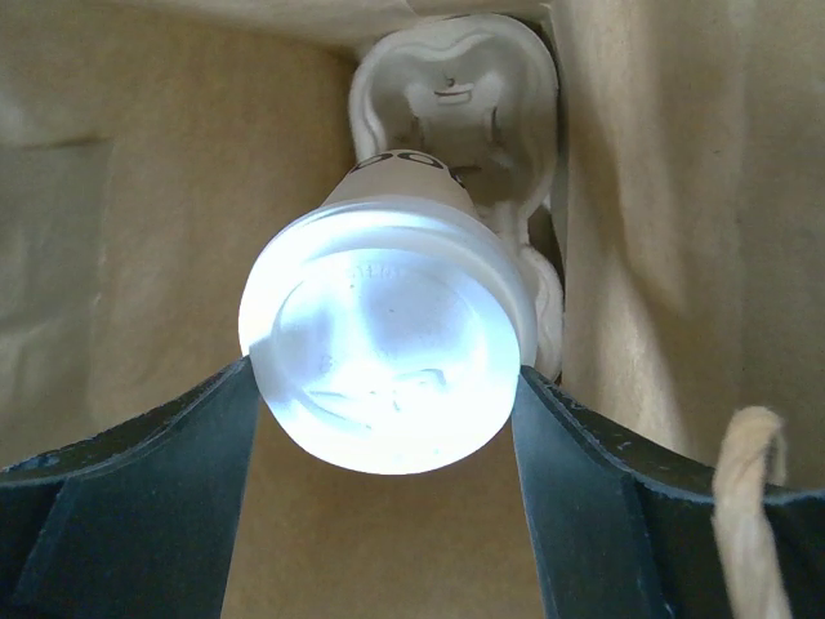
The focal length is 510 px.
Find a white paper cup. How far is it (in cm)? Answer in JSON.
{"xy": [388, 316], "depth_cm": 13.4}
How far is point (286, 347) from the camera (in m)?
0.139
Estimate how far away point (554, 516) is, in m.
0.106
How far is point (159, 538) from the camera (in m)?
0.085
